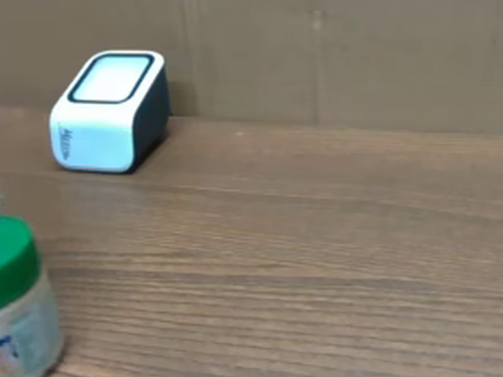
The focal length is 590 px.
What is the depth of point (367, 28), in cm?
59.4
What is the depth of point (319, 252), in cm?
43.9
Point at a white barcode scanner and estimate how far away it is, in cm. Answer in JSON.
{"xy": [112, 110], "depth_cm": 55.8}
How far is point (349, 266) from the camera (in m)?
0.421
